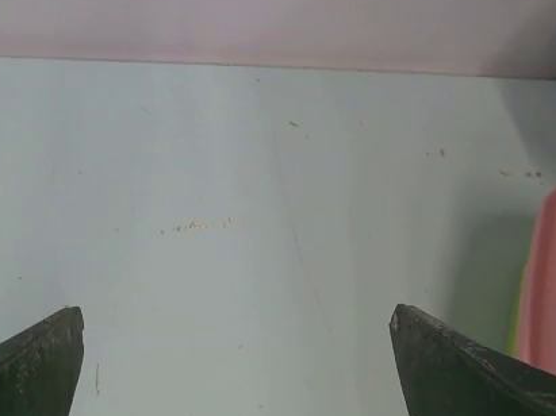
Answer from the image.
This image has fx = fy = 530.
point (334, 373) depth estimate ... 45.7 cm
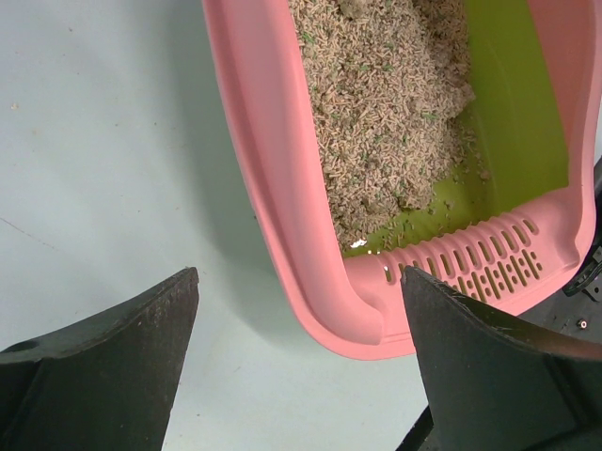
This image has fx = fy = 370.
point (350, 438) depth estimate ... 33.8 cm
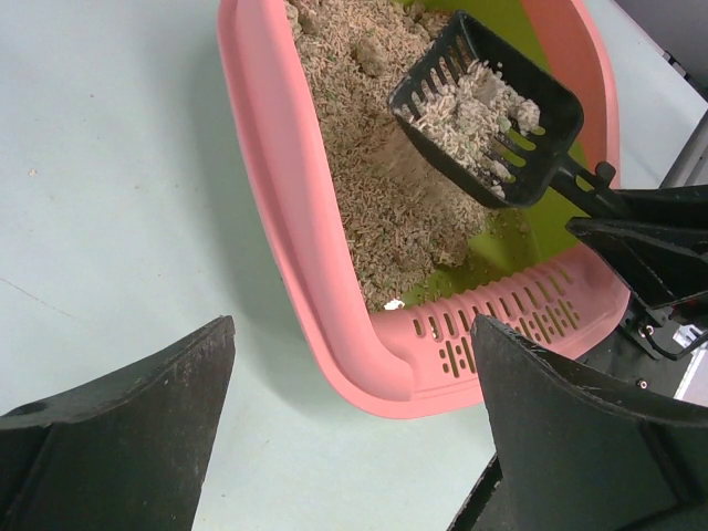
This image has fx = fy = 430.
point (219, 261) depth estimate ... 35.4 cm
